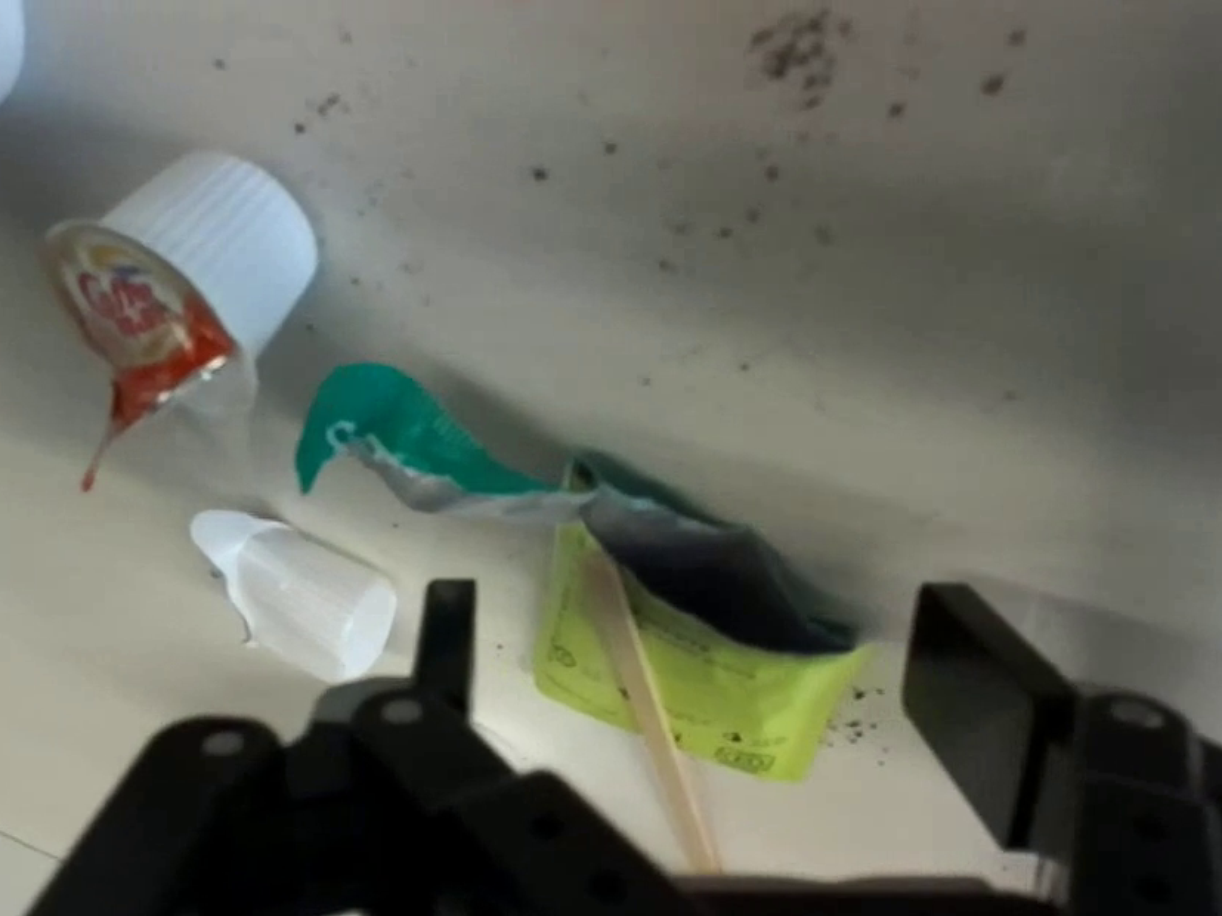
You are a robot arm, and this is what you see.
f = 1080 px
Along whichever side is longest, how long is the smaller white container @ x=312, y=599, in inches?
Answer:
1.8 in.
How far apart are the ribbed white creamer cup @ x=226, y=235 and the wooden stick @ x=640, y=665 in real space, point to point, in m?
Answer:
0.101 m.
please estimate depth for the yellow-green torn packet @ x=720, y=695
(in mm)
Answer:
192 mm.
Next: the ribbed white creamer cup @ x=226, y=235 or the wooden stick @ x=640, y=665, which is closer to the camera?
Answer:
The ribbed white creamer cup.
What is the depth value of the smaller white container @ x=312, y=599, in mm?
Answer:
221 mm.
